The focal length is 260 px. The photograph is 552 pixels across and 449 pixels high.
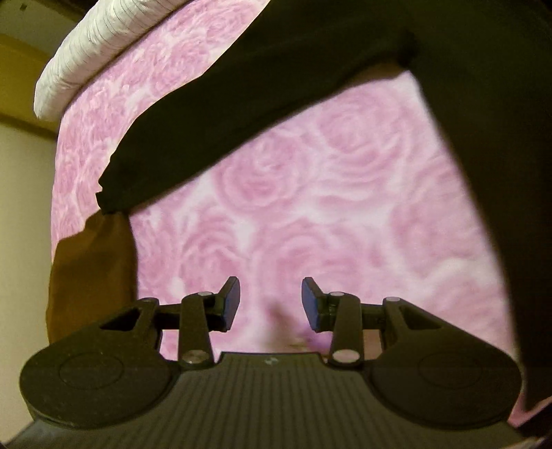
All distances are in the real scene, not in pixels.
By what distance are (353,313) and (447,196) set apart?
0.15m

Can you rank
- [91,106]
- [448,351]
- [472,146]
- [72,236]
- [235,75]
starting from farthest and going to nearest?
[91,106] → [72,236] → [235,75] → [472,146] → [448,351]

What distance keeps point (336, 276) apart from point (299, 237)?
0.05m

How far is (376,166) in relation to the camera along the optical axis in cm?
20.1

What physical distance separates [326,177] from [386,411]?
19.6 centimetres

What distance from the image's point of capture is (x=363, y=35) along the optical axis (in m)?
0.20

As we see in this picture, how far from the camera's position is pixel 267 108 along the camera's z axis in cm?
24.1

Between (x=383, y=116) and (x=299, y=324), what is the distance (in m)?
0.20

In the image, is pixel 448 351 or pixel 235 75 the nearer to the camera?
pixel 448 351

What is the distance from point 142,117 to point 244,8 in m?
0.24

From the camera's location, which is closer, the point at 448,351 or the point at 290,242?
the point at 448,351

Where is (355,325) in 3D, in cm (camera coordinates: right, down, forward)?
(2.6, 3.4, 7.8)

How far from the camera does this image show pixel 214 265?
25.4 cm

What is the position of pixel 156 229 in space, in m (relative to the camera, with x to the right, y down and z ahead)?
(-0.156, 0.006, 0.295)

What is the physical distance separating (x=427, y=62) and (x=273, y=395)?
275 mm

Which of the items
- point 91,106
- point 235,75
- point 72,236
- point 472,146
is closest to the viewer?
point 472,146

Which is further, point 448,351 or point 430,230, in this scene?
point 430,230

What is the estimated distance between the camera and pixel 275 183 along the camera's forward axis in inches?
9.33

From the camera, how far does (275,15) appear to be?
238mm

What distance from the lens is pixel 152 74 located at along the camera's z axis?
36.3cm

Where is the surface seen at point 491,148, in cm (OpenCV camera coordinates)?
(17.2, -6.2, 14.6)

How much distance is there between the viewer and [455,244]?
16.7 centimetres

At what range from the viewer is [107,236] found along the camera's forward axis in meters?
0.30
